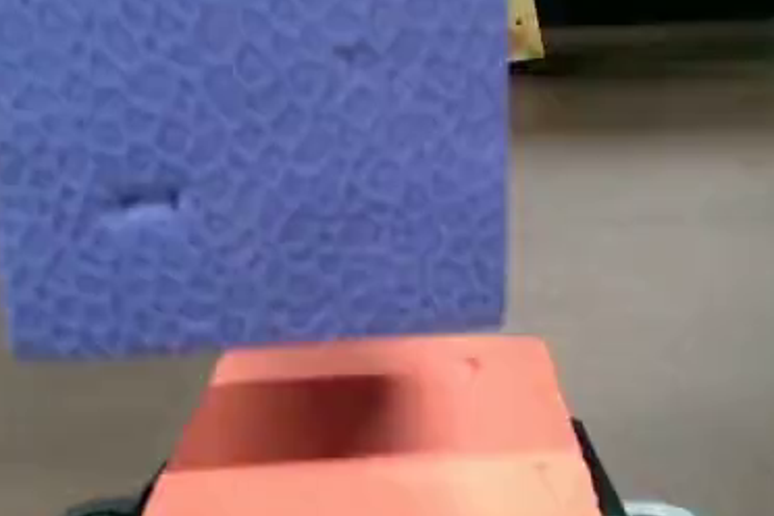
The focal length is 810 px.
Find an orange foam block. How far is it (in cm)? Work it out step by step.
Pixel: (371, 506)
Endpoints: (148, 504), (596, 504)
Apparent span = 596 - 148 = 448 px
True span: about 5.6 cm
Depth = focal length * true span / apparent span = 810 * 5.6 / 448 = 10.1 cm
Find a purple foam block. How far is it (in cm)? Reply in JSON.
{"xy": [240, 13], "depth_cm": 7.5}
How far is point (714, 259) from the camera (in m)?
0.35
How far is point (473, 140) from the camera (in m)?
0.08
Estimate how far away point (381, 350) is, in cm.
14.1
